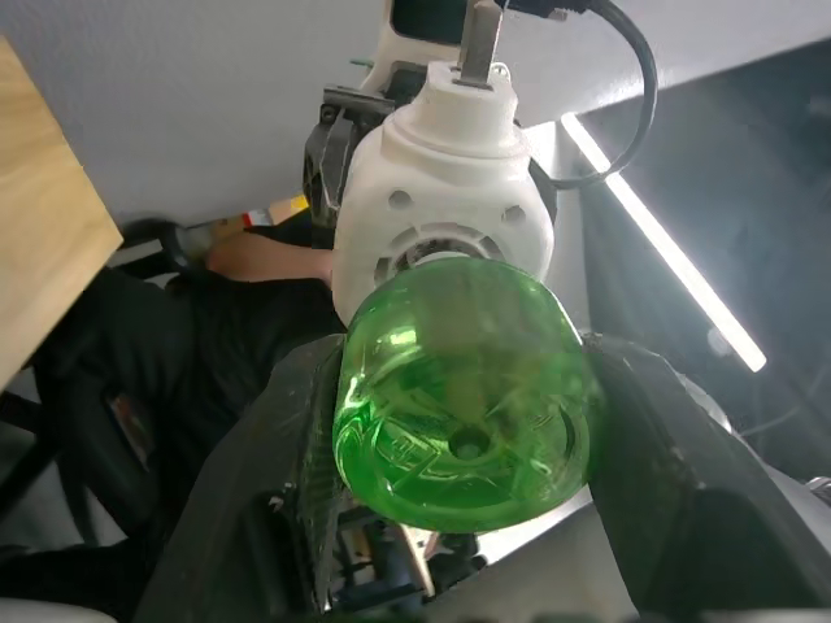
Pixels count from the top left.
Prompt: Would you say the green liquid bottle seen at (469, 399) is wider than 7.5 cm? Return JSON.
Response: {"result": false}

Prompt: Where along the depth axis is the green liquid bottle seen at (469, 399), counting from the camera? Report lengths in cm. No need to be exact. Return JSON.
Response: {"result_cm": 8}

